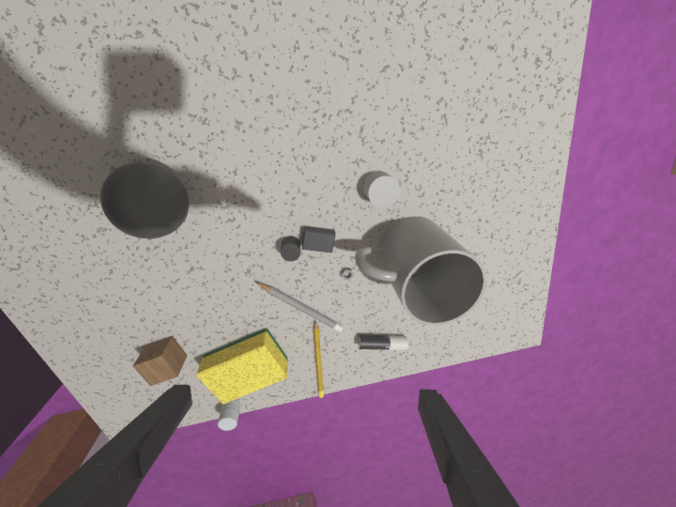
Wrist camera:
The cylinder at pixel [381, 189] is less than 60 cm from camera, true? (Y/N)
Y.
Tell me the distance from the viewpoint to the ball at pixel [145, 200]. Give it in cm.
Approx. 24.3 cm.
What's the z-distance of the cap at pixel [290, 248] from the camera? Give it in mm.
Approx. 320 mm.
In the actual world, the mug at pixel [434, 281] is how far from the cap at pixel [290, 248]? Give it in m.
Approx. 0.168 m.
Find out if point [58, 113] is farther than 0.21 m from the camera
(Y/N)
Y.
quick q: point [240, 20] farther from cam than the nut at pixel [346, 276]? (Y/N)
N.
